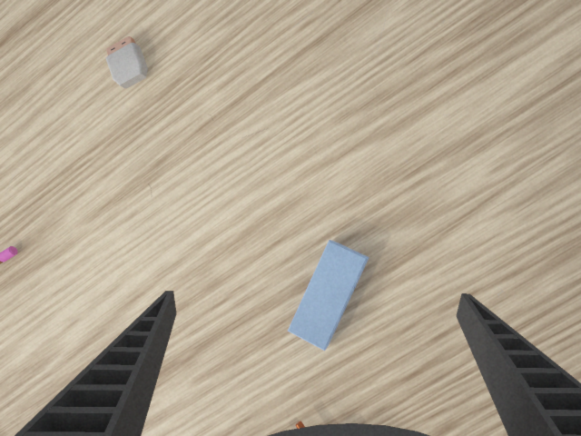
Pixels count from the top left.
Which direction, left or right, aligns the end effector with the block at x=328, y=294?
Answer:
Right.
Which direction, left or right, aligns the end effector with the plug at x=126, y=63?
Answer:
Left.
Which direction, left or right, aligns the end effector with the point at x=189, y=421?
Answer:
Left.
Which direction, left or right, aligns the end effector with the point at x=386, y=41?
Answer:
Right.
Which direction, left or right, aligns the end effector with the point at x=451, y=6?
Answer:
Right.
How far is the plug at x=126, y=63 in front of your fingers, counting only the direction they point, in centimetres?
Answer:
20.3 cm.
